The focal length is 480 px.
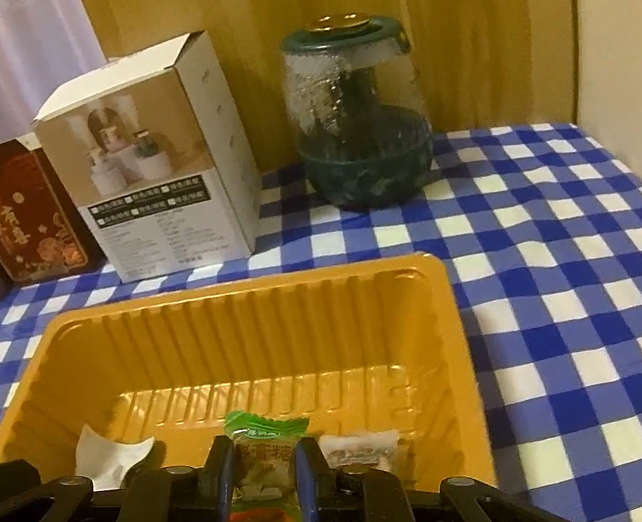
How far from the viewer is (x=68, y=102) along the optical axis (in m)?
0.331

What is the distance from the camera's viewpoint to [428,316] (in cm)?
25.4

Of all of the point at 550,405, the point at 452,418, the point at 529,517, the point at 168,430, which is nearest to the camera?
the point at 529,517

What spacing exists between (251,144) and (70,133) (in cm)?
21.0

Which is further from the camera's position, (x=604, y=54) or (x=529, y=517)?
(x=604, y=54)

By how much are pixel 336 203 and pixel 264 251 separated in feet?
0.264

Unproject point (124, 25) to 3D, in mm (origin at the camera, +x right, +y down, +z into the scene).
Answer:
(-183, -240, 412)

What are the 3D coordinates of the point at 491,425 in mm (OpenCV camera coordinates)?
(100, 90, 255)

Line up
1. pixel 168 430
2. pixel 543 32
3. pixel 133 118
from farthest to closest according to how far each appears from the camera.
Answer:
pixel 543 32 > pixel 133 118 > pixel 168 430

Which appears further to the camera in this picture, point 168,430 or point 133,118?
point 133,118

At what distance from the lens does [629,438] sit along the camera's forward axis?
0.226 m

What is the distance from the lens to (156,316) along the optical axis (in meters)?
0.297

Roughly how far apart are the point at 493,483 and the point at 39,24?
1.447 meters

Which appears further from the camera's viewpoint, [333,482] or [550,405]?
[550,405]

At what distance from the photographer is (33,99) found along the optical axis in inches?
46.78

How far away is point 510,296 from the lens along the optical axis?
0.329 m

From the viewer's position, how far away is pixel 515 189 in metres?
0.431

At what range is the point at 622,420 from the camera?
0.236 metres

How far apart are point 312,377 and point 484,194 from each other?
0.803ft

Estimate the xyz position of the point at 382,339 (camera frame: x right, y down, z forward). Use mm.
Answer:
(38, 47, 294)

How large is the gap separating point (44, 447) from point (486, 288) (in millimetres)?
321

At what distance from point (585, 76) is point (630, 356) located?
0.365 metres

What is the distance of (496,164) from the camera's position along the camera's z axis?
1.539ft
